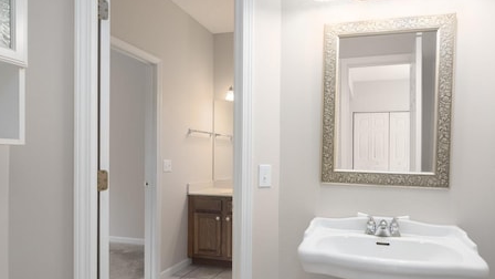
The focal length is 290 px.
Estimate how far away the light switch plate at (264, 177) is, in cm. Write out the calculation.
Edge pixels: (265, 164), (265, 188)
True size ≈ 13.2 cm
Size in pixels = 188 - 164 = 24 px
Depth = focal length · true size / size in pixels = 290 · 13.2 / 24 = 159.5 cm
